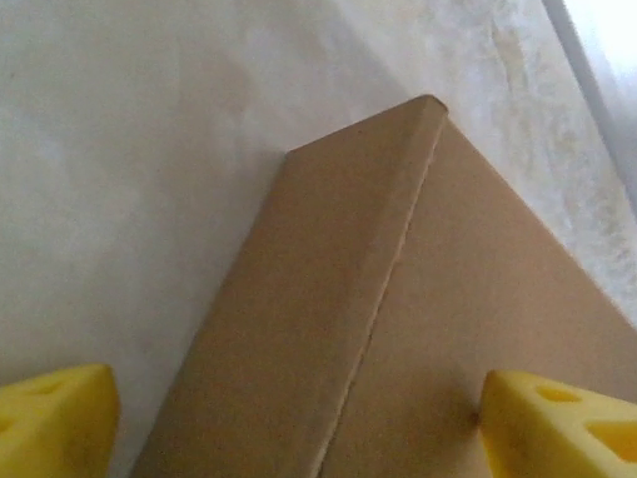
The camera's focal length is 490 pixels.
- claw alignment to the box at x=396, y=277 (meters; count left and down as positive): -0.016, -0.028
